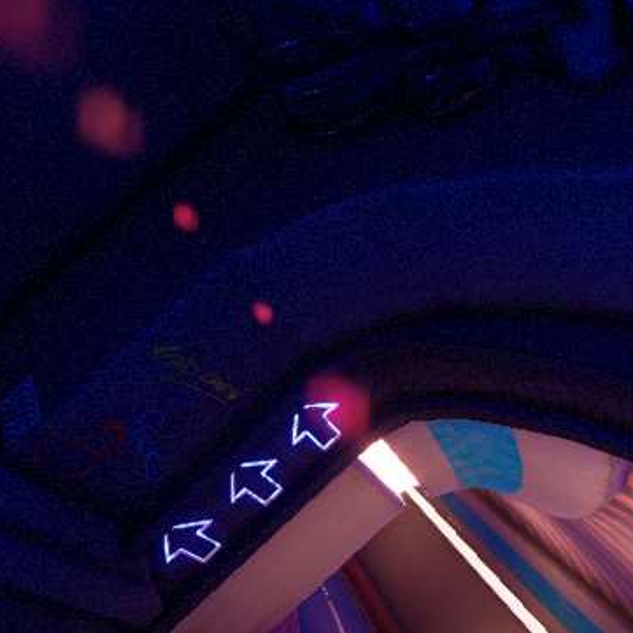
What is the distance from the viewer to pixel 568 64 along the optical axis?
19.5 ft

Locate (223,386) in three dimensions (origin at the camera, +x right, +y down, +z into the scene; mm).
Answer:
(-1384, 992, 8117)

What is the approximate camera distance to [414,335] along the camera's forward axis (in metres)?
8.32

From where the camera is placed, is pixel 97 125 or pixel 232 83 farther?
pixel 232 83

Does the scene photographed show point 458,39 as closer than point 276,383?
Yes

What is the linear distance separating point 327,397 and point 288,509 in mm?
2235

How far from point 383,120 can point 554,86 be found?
1.90 meters

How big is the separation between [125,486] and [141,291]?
9.59ft

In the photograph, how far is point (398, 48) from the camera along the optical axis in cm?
595

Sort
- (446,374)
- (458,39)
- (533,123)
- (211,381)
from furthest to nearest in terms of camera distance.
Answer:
(446,374), (211,381), (533,123), (458,39)

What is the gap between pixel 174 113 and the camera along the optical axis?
8.57 m

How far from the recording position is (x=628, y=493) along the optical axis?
13520 mm

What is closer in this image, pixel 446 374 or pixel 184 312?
pixel 184 312

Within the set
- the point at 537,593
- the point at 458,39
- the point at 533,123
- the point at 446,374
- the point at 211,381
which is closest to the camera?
the point at 458,39

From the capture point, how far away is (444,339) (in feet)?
26.6

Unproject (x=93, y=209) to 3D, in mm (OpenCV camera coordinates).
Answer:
(-3653, -1759, 8627)

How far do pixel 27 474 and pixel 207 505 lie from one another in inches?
124

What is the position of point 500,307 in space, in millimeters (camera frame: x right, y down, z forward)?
(2347, -157, 7863)

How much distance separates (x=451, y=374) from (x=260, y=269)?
12.6 ft

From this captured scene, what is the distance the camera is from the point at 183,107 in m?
8.61

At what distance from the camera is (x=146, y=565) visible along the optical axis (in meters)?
8.80

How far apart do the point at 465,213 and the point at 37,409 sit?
5.74 m

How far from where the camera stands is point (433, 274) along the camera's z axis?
25.0 feet
